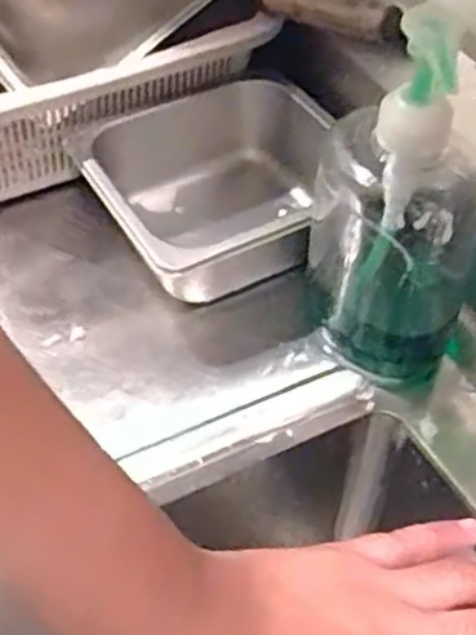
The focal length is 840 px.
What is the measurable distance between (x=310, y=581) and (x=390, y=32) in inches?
13.07

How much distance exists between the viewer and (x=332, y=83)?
0.573m

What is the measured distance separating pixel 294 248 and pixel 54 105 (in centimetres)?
17.6

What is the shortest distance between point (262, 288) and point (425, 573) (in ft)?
0.811

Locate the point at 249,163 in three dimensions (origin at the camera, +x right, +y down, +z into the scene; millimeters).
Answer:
(8, -115, 632)

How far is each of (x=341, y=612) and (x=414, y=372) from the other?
20.2 centimetres

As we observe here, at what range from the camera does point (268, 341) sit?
21.04 inches

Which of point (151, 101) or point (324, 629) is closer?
point (324, 629)

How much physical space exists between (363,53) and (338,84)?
3.5 cm

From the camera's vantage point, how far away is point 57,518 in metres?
0.301

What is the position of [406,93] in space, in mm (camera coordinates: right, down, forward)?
(81, -107, 408)

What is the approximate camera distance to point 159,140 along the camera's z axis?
2.432 feet

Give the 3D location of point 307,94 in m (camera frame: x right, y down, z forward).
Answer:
(0.049, -0.156, 0.593)

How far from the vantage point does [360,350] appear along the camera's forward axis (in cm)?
50.5

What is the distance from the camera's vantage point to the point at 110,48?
1.930 feet

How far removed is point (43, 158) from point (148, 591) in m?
0.360

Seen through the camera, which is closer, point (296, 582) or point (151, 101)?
point (296, 582)

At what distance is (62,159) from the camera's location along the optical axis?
0.587 meters

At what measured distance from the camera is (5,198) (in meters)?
0.602

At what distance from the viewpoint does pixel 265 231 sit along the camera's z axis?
513 millimetres
